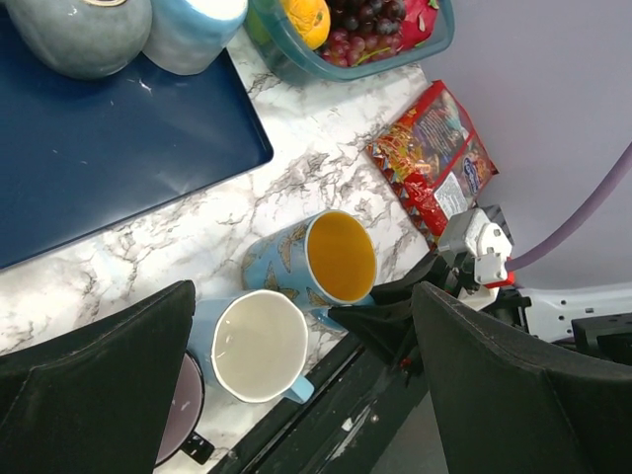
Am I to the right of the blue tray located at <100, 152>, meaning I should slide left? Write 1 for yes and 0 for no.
1
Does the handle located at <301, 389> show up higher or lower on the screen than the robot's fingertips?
lower
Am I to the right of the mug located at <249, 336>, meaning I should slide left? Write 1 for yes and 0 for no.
1
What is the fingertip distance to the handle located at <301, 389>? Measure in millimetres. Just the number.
198
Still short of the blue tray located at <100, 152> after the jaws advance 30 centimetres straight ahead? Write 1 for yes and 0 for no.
0
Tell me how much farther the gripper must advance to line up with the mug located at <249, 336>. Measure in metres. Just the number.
0.075
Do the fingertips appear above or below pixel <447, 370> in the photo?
above
